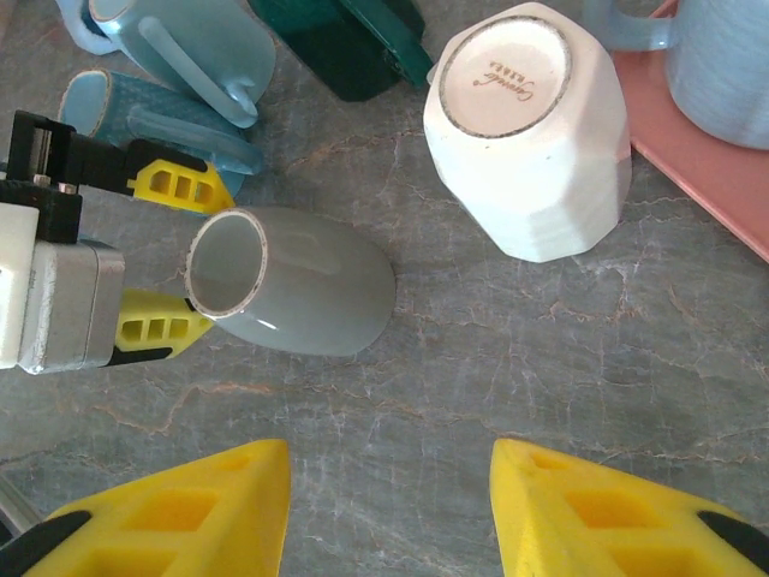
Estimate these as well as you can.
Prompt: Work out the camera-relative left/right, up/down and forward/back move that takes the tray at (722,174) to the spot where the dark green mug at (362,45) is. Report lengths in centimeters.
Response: left by 17.3, up by 9.0, forward by 5.7

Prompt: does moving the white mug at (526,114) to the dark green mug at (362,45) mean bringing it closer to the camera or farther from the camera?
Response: farther

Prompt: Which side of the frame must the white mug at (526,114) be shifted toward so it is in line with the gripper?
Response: left

